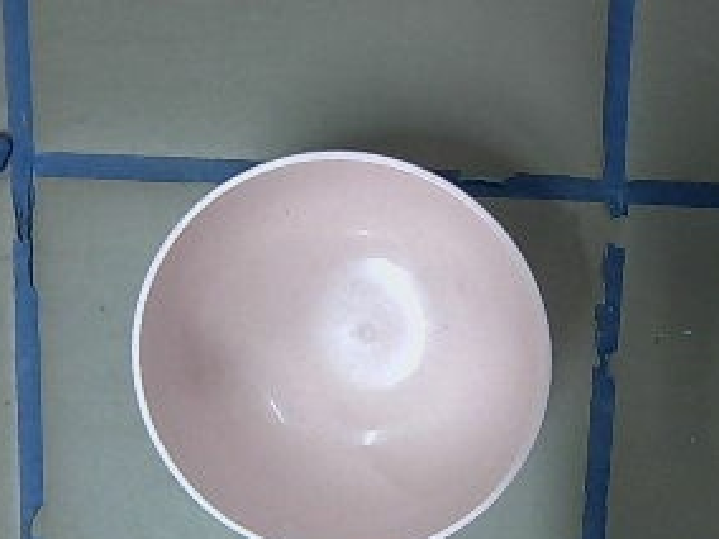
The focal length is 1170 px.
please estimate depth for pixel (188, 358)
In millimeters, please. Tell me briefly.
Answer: Along the camera's viewing axis, pixel (188, 358) is 452 millimeters out.
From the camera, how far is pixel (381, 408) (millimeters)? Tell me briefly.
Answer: The camera is separated from pixel (381, 408) by 478 millimeters.
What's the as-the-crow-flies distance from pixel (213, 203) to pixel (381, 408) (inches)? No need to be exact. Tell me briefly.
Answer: The direct distance between pixel (213, 203) and pixel (381, 408) works out to 4 inches.
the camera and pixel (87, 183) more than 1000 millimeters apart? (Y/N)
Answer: N.
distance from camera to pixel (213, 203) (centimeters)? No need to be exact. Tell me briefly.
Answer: From where the picture was taken, pixel (213, 203) is about 42 centimeters away.
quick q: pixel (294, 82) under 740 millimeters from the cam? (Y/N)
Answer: Y.
